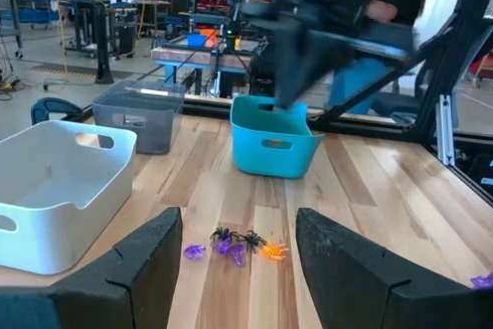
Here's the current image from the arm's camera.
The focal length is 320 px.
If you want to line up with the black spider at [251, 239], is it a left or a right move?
Right
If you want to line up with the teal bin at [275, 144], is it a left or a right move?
Right
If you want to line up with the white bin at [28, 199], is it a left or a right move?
Left
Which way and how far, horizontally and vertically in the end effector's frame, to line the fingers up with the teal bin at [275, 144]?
Right 8.7 centimetres / down 8.2 centimetres
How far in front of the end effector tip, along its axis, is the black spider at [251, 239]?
Around 22.6 centimetres
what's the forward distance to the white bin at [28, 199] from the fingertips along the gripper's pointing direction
Around 27.0 centimetres
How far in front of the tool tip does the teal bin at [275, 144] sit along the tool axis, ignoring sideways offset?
Around 39.4 centimetres
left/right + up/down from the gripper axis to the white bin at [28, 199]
Left 24.5 centimetres / down 11.9 centimetres
